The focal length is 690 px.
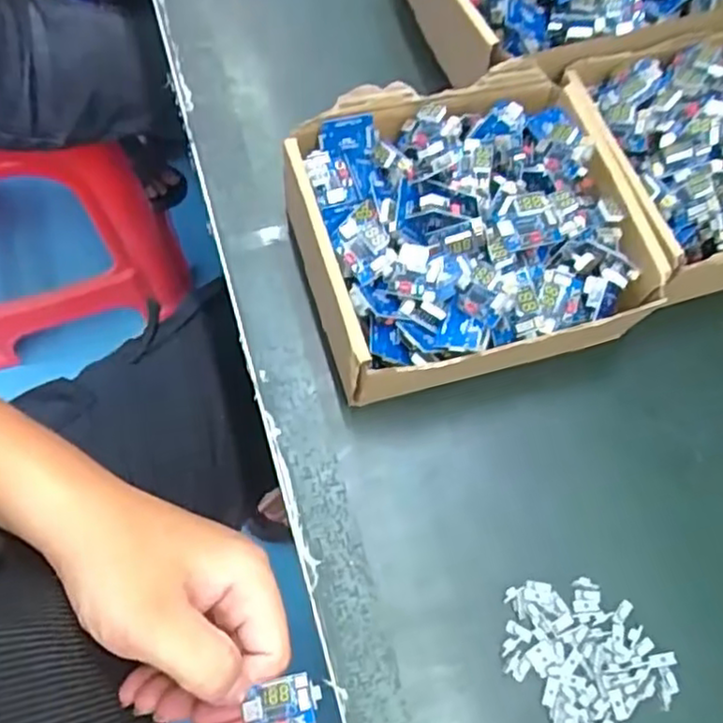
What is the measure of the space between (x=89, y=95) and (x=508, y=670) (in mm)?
758

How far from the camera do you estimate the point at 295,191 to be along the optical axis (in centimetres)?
35.6

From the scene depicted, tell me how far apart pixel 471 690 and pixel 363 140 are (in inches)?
10.79

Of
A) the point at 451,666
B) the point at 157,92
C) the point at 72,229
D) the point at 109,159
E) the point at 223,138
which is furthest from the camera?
the point at 72,229

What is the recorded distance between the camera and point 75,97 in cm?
78.6

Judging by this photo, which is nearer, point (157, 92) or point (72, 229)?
point (157, 92)

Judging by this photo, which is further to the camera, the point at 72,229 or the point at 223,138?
the point at 72,229

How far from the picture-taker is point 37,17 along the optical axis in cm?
77.0

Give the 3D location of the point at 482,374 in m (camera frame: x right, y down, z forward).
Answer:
(0.064, 0.007, 0.363)

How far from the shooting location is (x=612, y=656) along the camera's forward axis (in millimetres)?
310

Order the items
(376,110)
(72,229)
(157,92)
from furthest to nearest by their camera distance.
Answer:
(72,229)
(157,92)
(376,110)

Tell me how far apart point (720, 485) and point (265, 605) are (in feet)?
0.778

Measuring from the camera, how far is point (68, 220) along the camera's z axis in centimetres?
138.2

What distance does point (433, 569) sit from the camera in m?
0.323

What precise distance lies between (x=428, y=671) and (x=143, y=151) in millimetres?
1071

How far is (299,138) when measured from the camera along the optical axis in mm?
354

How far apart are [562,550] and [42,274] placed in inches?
54.52

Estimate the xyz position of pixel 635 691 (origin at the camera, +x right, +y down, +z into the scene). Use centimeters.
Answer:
(12.2, 14.7, 30.5)

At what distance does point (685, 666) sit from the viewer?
0.311 m

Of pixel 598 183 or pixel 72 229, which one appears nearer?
pixel 598 183

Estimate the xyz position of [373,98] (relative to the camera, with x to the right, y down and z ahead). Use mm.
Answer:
(6, -137, 357)

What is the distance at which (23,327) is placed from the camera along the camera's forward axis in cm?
109.8

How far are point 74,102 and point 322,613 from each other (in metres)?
0.702
